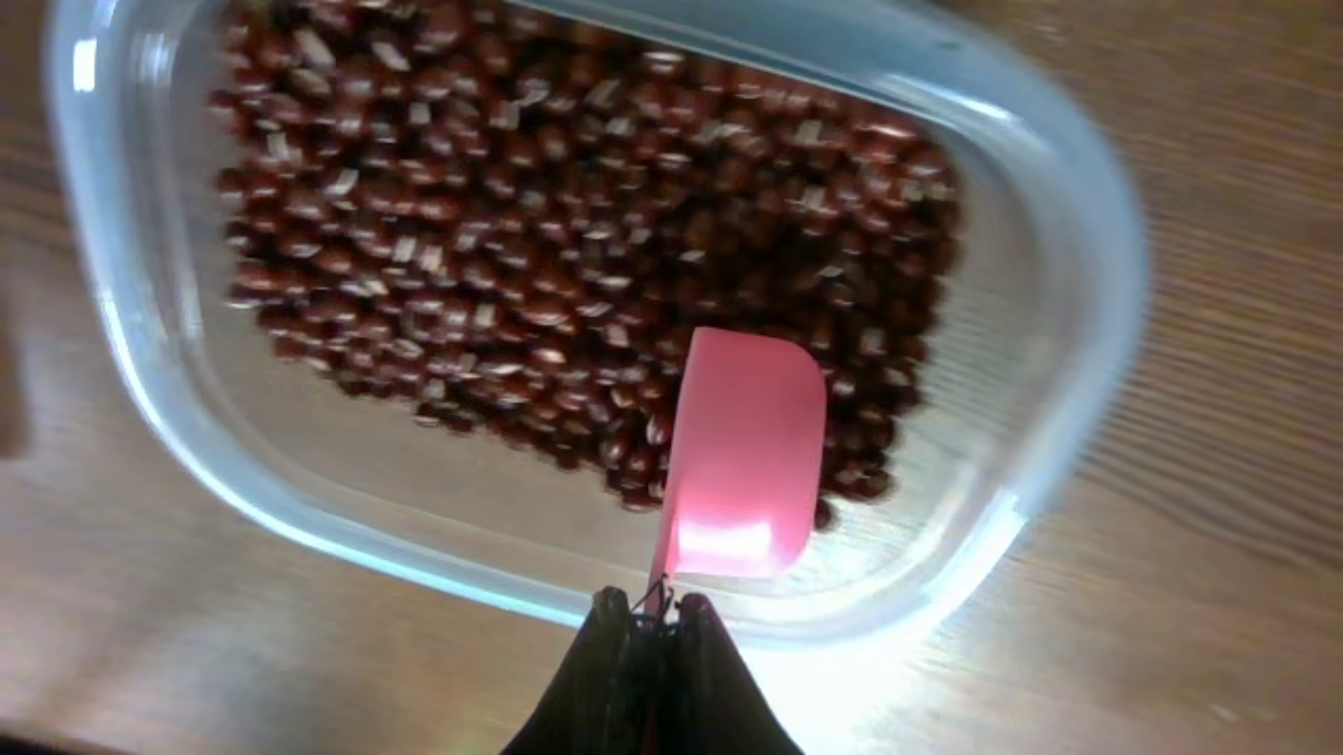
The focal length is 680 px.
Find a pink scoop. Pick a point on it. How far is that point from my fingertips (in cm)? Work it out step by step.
Where the fingertips would meet: at (664, 626), depth: about 9.5 cm
Pink scoop: at (743, 475), depth: about 11.2 cm
Forward = object depth - fingertip depth = 11.2 - 9.5 = 1.7 cm
Right of the fingertips: about 1.3 cm
Down from the fingertips: about -1.9 cm
Straight-line distance = sqrt(forward^2 + right^2 + down^2) = sqrt(1.7^2 + 1.3^2 + (-1.9)^2) = 2.9 cm
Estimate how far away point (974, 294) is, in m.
0.169
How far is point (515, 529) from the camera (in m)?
0.231
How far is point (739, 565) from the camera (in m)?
0.115
